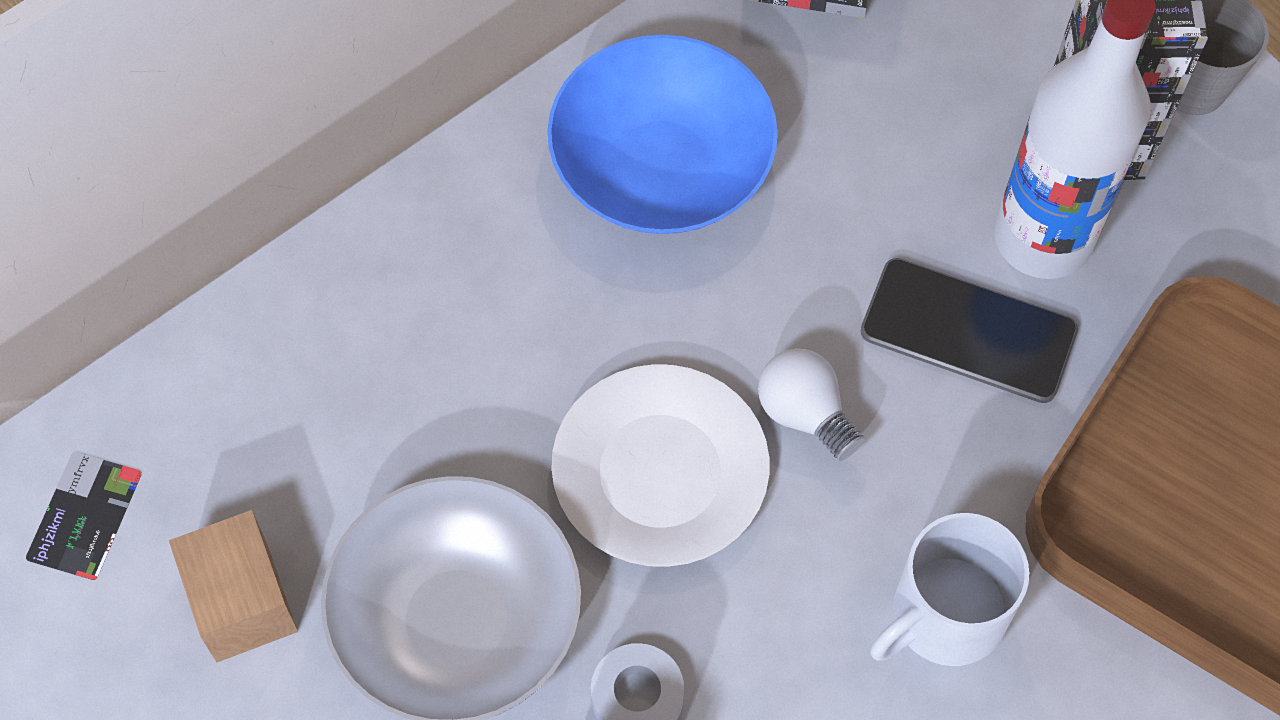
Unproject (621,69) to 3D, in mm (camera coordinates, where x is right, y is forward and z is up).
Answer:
(-14, 1600, 223)

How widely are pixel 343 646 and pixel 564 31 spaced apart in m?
0.71

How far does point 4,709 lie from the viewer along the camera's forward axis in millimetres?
1417

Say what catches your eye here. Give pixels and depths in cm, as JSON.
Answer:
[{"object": "phone", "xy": [969, 330], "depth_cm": 153.2}, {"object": "bowl", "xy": [451, 599], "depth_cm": 144.7}]

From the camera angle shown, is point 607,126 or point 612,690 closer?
point 612,690

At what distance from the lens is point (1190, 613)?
1.45 m

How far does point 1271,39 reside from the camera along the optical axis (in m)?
2.67

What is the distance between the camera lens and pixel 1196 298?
154.2 cm

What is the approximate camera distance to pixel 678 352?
153.2 cm

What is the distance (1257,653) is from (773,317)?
41.6 centimetres

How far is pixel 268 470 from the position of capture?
1.49m

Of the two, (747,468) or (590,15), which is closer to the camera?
(747,468)

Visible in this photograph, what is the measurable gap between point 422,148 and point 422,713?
45.4cm

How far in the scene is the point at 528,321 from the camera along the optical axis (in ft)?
5.06

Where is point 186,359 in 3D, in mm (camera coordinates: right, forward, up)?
(-332, 1528, 0)

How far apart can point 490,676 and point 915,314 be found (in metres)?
0.41

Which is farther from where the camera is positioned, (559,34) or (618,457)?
(559,34)

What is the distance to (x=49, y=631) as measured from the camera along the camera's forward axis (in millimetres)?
1441
